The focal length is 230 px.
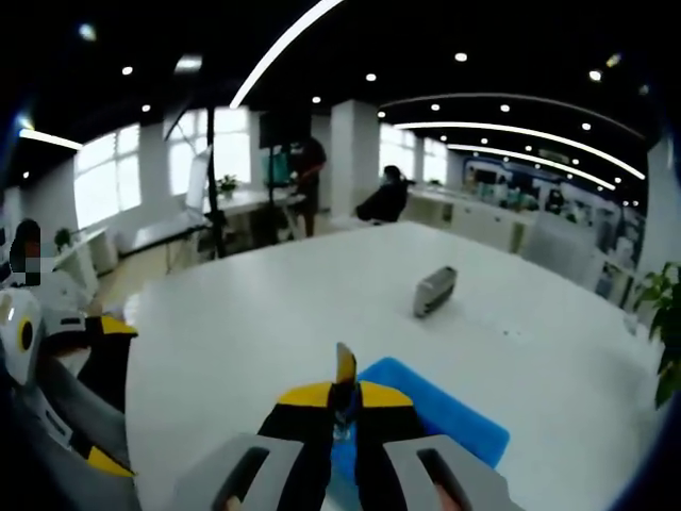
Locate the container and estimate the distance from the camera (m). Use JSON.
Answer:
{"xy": [451, 425], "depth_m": 0.176}

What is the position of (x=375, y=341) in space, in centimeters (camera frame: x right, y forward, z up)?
(4.9, 33.6, -10.7)

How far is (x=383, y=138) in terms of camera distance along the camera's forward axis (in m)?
4.44

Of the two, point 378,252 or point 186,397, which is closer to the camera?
point 186,397

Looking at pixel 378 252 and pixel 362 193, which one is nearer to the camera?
pixel 378 252

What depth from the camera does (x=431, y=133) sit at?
15.886 ft

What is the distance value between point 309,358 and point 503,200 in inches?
195.40

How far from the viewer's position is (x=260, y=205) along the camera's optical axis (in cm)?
188.2

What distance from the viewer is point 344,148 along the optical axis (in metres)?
3.62

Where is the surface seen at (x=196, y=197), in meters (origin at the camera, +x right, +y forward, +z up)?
(-0.494, 0.611, 0.250)

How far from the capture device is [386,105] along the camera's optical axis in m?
3.47

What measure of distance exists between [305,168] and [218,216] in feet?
5.87

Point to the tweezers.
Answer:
(344, 368)

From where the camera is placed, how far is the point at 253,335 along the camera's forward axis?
337mm

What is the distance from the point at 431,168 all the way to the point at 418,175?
40.6 cm

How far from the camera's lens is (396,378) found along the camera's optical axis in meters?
0.23

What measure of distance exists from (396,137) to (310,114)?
4009 millimetres

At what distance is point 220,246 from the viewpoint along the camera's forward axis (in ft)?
2.56
